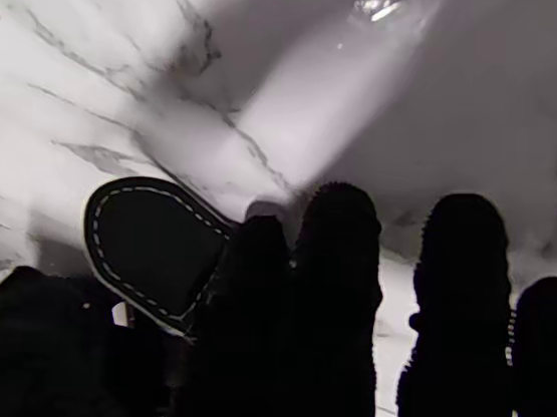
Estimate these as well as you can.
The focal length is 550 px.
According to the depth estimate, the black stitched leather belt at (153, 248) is sixteen centimetres from the camera.
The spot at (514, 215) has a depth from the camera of eleven centimetres.
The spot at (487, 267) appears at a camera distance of nine centimetres.
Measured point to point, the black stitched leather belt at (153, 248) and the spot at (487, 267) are ten centimetres apart.
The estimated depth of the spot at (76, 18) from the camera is twelve centimetres.
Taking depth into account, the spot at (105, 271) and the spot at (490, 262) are twelve centimetres apart.
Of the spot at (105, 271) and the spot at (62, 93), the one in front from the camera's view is the spot at (62, 93).
